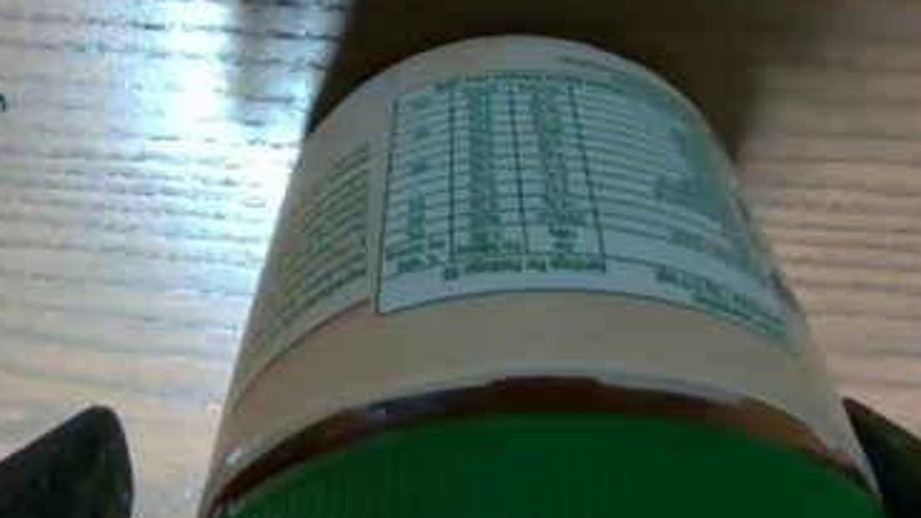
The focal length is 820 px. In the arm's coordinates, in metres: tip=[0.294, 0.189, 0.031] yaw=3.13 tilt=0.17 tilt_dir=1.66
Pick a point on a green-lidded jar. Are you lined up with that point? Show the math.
Green-lidded jar: at (529, 236)
Going straight down, the gripper lands at: (454, 239)
Error right in the picture ~ 0.006 m
Error up in the picture ~ 0.038 m
Picture right, in the arm's axes = (cos(yaw), sin(yaw)) = (cos(3.13), sin(3.13)) = (-1.000, 0.012)
Picture up, in the arm's axes = (-sin(yaw), cos(yaw)) = (-0.012, -1.000)
Move = error right * picture right + error up * picture up = 0.006 * (-1.000, 0.012) + 0.038 * (-0.012, -1.000) = (-0.006, -0.038) m
Target = tip + move = (0.294, 0.189) + (-0.006, -0.038) = (0.288, 0.151) m
Length of the move = sqrt((-0.006)**2 + (-0.038)**2) = 0.038 m
Lined up (within 0.02 m)? 0.038 >= 0.02, so no
